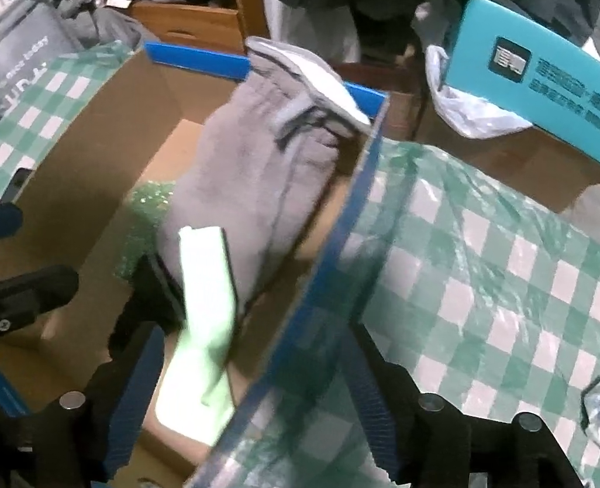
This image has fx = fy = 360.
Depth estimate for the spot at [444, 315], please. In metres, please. Somewhere near 0.278 m.
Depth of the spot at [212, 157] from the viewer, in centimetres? Looks like 22.6 cm.
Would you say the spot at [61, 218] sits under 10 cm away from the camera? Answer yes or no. no
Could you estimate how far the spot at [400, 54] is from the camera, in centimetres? Its depth is about 73.0 cm.
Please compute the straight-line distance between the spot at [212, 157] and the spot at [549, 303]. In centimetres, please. Around 32.0 cm, point to point.
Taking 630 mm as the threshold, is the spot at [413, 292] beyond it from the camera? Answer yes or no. no
